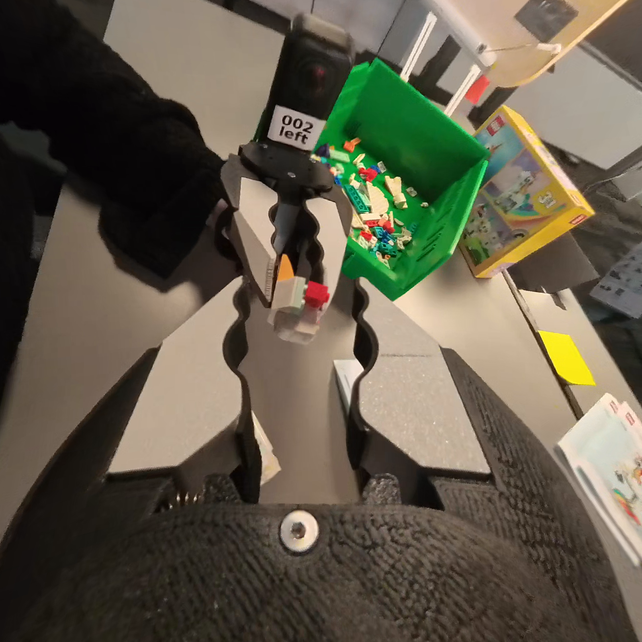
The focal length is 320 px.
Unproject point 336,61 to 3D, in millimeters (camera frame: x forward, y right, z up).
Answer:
(194, 9, 162)

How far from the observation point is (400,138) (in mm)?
487

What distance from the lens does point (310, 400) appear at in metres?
0.282

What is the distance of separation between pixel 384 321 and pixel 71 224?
28.5 cm

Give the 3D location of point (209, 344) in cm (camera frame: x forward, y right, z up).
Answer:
(9.3, -3.3, -0.7)

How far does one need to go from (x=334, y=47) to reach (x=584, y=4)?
0.430m

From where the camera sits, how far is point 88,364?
21.8 centimetres

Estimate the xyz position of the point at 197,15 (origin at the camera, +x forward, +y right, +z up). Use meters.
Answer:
(0.484, -0.199, 0.491)

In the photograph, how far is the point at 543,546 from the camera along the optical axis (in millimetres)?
56

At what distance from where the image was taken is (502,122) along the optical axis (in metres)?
0.447

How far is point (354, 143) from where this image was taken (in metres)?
0.498

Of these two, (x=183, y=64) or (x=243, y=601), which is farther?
(x=183, y=64)

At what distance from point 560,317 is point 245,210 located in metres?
0.561

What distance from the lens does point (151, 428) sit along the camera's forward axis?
69mm

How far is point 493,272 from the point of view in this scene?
1.601 ft

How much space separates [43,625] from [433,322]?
0.399m

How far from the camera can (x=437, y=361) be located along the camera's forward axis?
0.091 metres

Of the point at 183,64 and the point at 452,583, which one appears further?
the point at 183,64

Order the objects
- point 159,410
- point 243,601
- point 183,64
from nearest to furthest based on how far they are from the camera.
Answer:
point 243,601 < point 159,410 < point 183,64

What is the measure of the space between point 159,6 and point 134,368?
63.9cm

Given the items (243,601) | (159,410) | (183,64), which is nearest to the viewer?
(243,601)

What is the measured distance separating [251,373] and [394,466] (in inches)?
8.41
